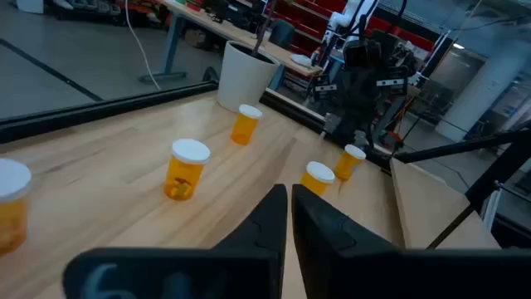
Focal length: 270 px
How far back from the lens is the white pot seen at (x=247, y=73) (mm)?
595 millimeters from the camera.
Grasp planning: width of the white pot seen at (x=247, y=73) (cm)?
10.7 centimeters, roughly.
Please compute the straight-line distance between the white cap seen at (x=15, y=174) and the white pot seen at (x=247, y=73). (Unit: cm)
Somewhere around 46.3 centimeters.
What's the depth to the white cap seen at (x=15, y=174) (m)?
That's 0.200 meters.
